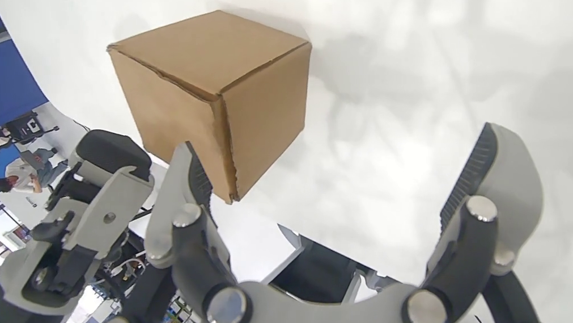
Prompt: For a two-finger grasp, how wide is the cardboard near 219,81? Give it in centimetres.
Response: roughly 11.3 centimeters

